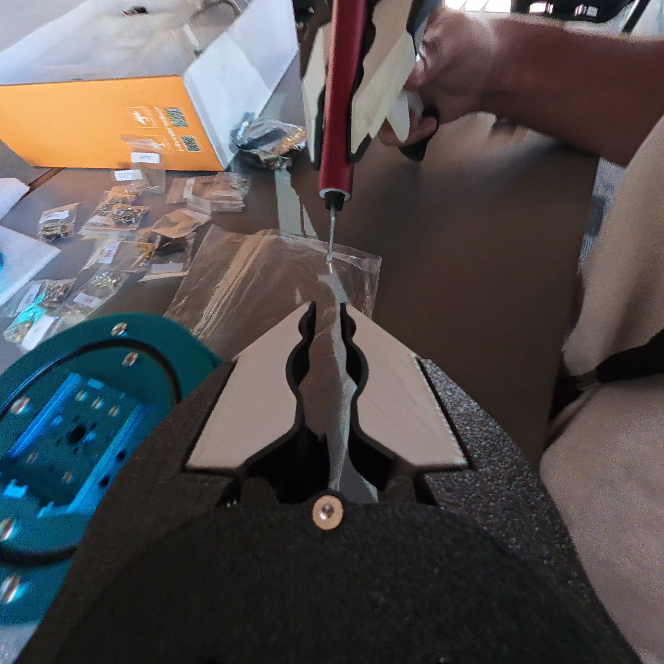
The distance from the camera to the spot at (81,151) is 33.1 cm.
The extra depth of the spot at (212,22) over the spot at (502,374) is 15.7 cm.
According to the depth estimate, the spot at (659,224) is 16.6 cm from the camera.
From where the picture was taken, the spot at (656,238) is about 16.7 cm away.
